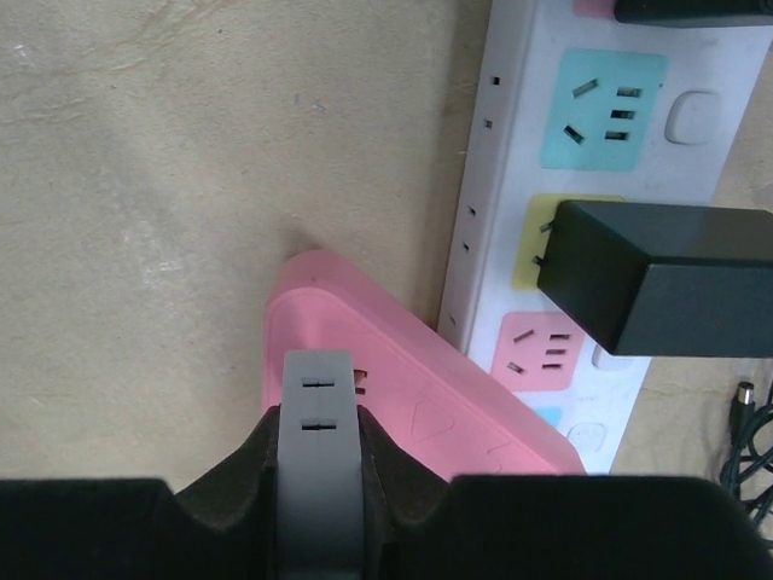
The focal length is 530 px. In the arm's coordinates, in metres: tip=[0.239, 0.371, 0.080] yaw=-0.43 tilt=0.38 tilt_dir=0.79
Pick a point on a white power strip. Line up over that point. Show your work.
White power strip: at (679, 73)
Spot straight below the gripper: (301, 293)
Gap right in the picture ≈ 0.108 m
Gap up in the picture ≈ 0.080 m
Picture right, in the arm's axes = (cos(yaw), sin(yaw)) = (cos(-0.43), sin(-0.43)) = (0.909, -0.417)
Picture up, in the arm's axes = (-sin(yaw), cos(yaw)) = (0.417, 0.909)
Move = gap right * picture right + gap up * picture up = 0.108 * (0.909, -0.417) + 0.080 * (0.417, 0.909) = (0.132, 0.028) m
Goal = tip + move = (0.239, 0.371) + (0.132, 0.028) = (0.371, 0.399) m
Distance to move = sqrt(0.132^2 + 0.028^2) = 0.135 m
Lined up to begin with (within 0.02 m)? 0.135 >= 0.02, so no
